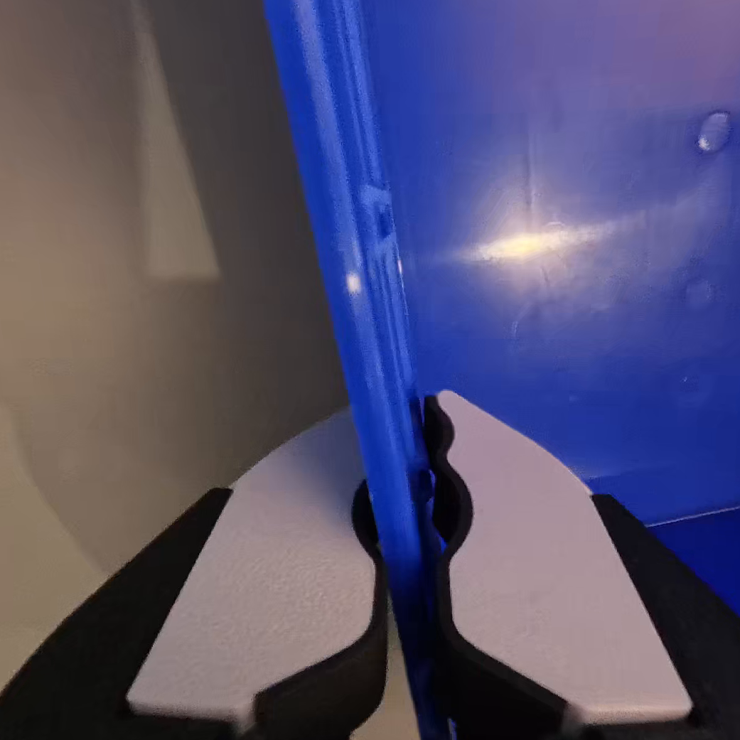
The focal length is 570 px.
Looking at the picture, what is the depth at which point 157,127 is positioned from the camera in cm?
15.6

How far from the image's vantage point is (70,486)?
0.618 feet

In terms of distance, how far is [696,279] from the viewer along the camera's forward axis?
17.0 cm

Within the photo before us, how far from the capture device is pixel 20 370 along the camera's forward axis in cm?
17.5

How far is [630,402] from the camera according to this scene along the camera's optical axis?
0.18 meters

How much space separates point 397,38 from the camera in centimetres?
14.8

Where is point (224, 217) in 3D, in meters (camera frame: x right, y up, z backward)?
(-0.038, 0.039, -0.164)

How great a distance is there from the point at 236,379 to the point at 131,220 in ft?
0.16

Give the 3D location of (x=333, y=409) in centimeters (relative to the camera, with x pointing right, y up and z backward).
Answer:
(-1.1, -1.4, -18.4)

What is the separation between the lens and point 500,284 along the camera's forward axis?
16.7 cm

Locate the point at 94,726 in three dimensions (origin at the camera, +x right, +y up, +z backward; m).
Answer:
(-0.029, -0.038, -0.060)

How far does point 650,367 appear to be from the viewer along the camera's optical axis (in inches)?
7.00

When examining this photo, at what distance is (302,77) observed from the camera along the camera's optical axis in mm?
71
